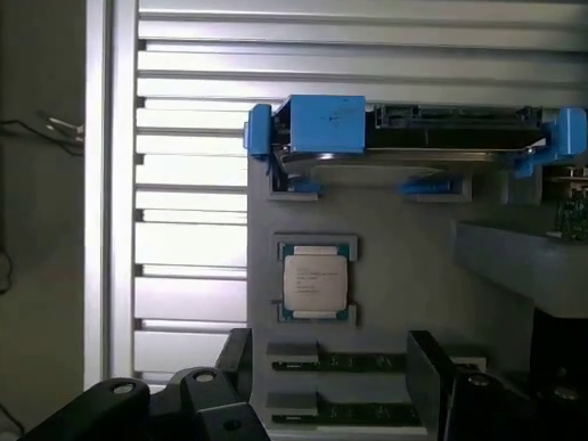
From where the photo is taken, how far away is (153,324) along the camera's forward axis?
1.073 ft

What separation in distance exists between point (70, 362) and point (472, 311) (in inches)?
46.02

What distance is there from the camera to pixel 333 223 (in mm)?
311

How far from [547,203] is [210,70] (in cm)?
24.3

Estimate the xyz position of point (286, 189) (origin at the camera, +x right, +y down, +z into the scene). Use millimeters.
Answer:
(-5, -20, 299)

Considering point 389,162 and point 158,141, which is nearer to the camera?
point 389,162

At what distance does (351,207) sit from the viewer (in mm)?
310

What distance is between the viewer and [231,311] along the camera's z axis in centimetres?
32.3

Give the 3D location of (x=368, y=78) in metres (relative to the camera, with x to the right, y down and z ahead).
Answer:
(0.052, -0.099, 0.312)

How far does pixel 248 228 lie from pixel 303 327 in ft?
0.26

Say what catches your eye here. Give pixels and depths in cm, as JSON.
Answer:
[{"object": "silver hard drive", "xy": [418, 136], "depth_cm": 16.0}, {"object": "cpu", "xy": [316, 282], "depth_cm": 29.9}]

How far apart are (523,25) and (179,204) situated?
27.1 cm

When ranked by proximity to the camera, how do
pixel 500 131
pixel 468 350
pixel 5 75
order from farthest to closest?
pixel 5 75, pixel 468 350, pixel 500 131

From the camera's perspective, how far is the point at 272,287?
12.29 inches

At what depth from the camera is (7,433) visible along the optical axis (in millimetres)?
1203

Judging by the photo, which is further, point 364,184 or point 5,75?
point 5,75

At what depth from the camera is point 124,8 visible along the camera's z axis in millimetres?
311

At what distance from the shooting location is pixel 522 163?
7.07 inches
